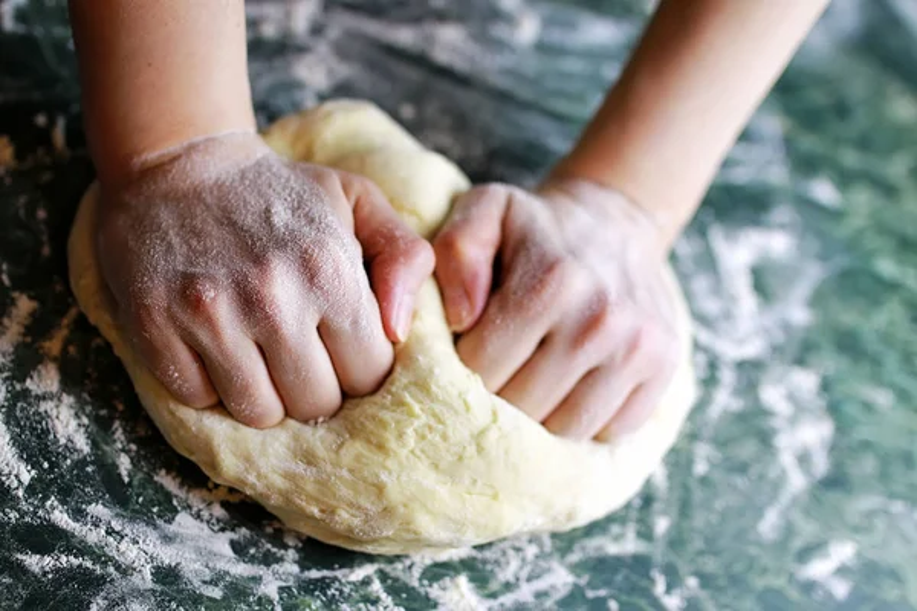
Input: For this image, determine the depth of the kneaded dough seen at (413,417). I need it in centimetres. Reply in plain English.
Output: About 39.1 centimetres.
Input: What depth would a depth sensor at the camera report for the point at (664,352)? I need it in centimetres. Reply in plain English.
Output: It's 42.5 centimetres away.
Input: Distance of the point at (778,38) from the lens? I need it in centimetres. Reply in plain English.
Output: Somewhere near 45.5 centimetres.
Input: Depth-wise, which is further back, the point at (242,228) or the point at (755,335)? Reply in plain English.
Output: The point at (755,335) is further.
